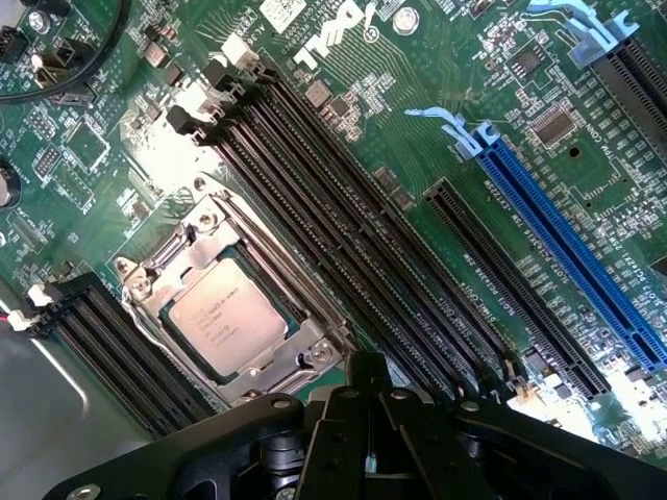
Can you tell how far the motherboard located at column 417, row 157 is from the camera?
Around 14.0 cm.
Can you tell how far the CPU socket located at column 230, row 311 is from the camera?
Around 16.6 cm.
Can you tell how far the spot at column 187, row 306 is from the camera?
Around 17.1 cm.
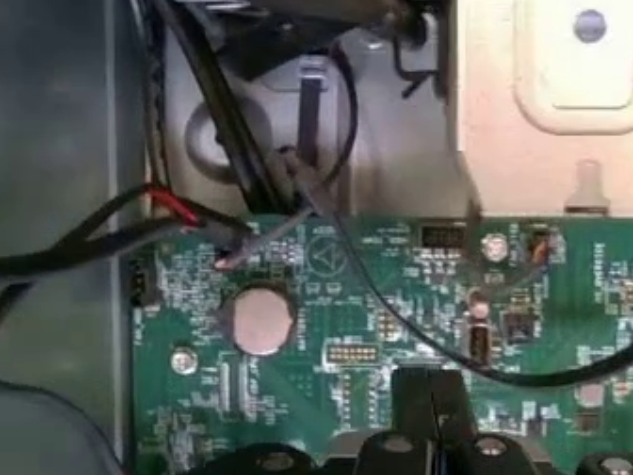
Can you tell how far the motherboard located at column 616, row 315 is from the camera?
Around 21.9 cm.
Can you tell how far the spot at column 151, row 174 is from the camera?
Around 24.3 cm.
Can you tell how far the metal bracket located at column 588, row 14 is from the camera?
Around 13.2 cm.
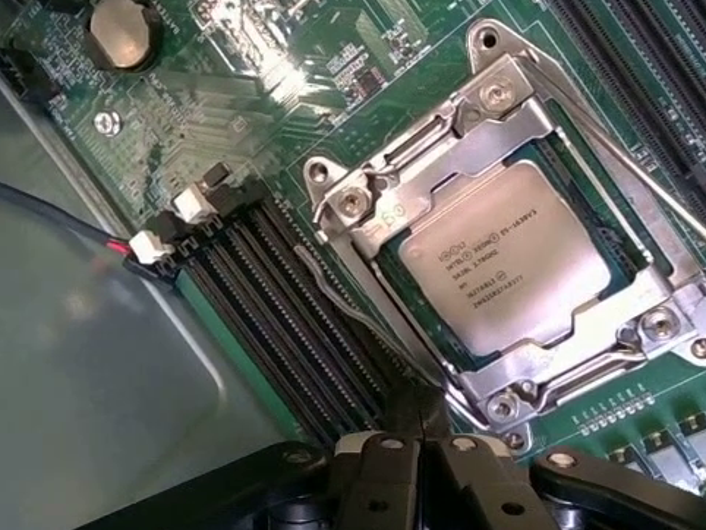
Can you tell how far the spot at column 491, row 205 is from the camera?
Around 14.3 cm.
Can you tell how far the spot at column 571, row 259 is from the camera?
Around 14.1 cm.
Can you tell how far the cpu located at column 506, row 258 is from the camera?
Around 14.6 cm.
